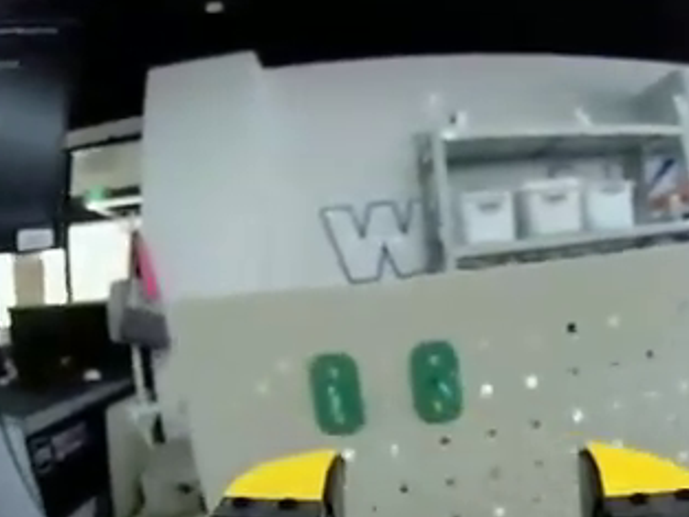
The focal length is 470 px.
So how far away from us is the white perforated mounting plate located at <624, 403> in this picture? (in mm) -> 226 millimetres
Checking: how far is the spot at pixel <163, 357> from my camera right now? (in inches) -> 96.7 inches
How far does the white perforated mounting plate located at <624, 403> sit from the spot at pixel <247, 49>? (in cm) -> 291.4 centimetres
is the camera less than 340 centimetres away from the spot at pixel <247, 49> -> yes
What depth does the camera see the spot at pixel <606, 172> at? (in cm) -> 260.4 centimetres
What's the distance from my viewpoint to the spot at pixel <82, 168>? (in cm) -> 339.8 centimetres
